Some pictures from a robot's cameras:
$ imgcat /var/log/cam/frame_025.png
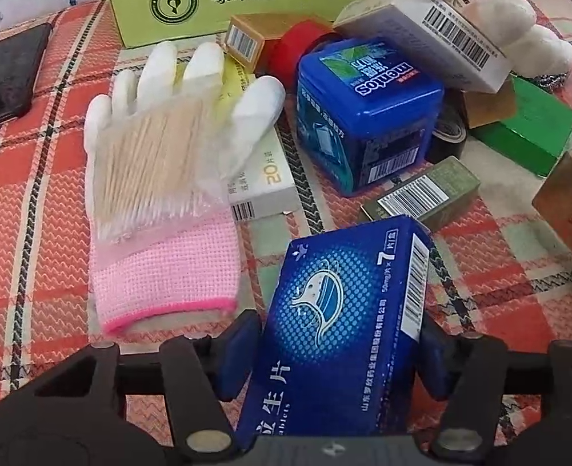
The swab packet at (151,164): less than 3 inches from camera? Nope
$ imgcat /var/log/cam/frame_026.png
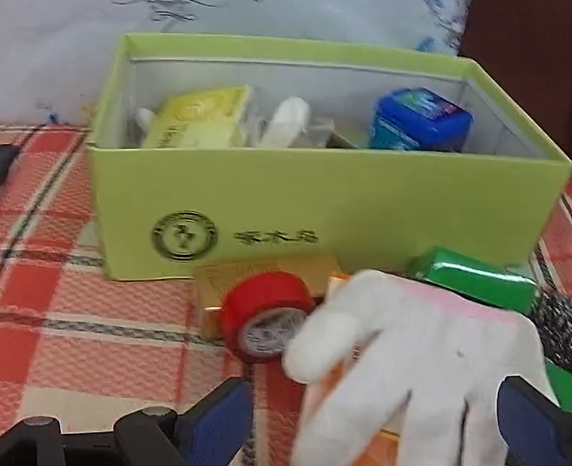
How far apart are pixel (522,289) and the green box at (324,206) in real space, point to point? 4.5 inches
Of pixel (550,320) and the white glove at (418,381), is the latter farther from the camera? Nope
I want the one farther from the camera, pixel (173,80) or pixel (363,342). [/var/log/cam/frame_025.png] Pixel (173,80)
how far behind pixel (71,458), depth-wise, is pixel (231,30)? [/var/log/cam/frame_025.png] 7.1 inches
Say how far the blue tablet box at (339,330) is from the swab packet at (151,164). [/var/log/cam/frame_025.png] 4.7 inches
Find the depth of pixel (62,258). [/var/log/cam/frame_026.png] 12.1 inches
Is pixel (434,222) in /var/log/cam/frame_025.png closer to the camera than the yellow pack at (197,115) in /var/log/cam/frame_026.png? Yep
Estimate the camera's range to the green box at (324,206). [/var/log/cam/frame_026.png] 11.3 inches
